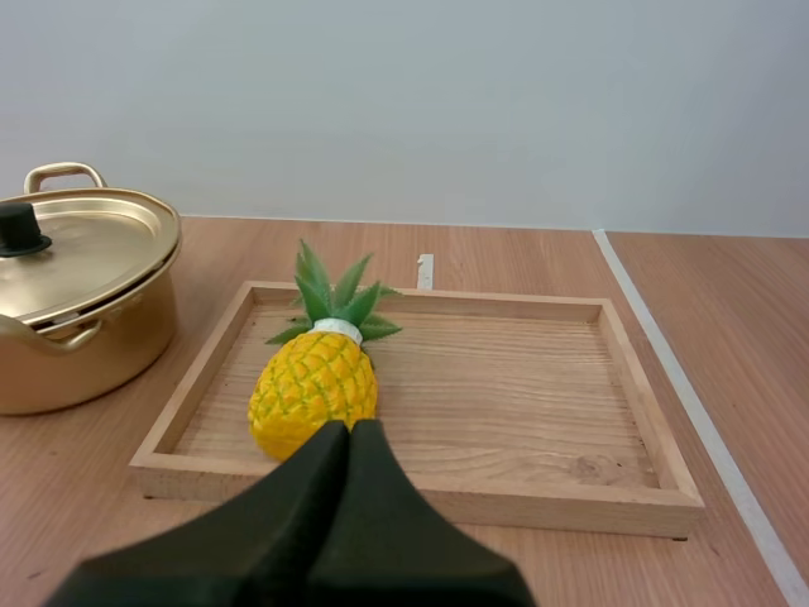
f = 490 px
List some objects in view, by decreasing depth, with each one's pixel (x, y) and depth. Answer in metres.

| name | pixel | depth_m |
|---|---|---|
| wooden tray | [502, 410] | 0.277 |
| gold metal pot | [87, 300] | 0.248 |
| yellow toy pineapple | [321, 372] | 0.219 |

